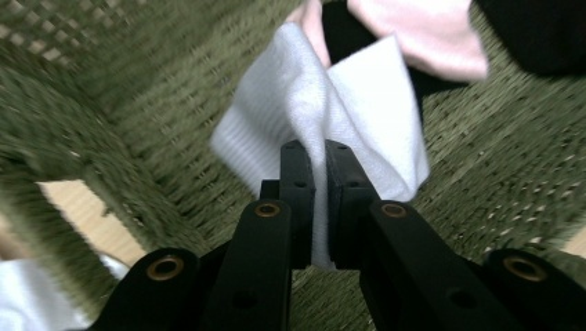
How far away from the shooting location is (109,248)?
0.207m

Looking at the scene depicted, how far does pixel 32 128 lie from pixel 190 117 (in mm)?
88

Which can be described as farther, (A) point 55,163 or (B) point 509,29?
(B) point 509,29

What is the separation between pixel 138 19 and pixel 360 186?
0.643ft

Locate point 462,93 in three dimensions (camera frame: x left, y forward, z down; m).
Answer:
(-0.117, 0.206, -0.050)

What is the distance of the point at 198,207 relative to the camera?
201mm

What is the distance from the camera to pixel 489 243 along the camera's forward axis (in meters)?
0.189

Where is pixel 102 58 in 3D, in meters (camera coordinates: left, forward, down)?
(0.127, 0.199, -0.072)

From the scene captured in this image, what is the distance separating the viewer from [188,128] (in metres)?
0.202

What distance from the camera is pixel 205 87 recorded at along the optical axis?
0.662ft

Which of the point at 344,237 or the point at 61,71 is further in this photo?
the point at 61,71

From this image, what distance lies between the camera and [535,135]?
206 millimetres

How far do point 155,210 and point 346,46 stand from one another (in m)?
0.150

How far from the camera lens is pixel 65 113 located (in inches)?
6.22

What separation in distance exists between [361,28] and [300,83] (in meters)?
0.099

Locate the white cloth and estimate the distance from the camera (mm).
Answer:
(325, 116), 117 mm

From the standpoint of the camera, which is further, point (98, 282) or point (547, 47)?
point (547, 47)

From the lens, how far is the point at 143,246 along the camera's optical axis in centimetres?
13.7
